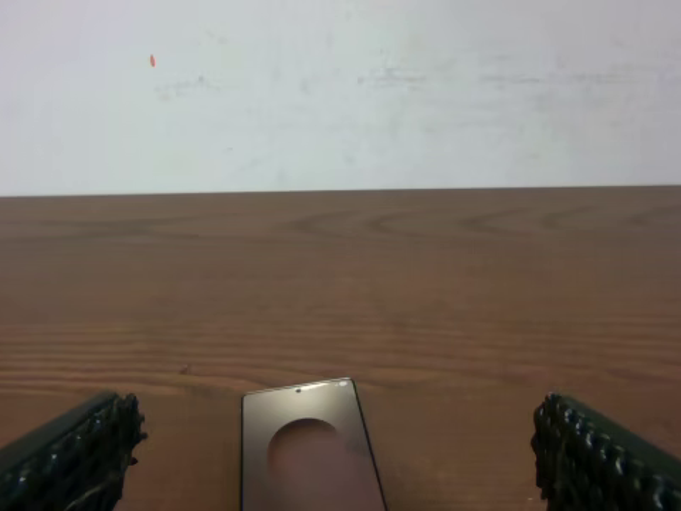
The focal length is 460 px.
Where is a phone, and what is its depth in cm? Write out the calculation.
Location: (308, 462)
Edge pixels: (241, 444), (369, 444)
Size in the image = 369 - 241 = 128 px
Physical size ~ 7.8 cm
Depth = focal length * physical size / size in the image = 460 * 7.8 / 128 = 28.0 cm
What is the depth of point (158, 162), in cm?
57.4
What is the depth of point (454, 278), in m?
0.43
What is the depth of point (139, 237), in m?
0.50
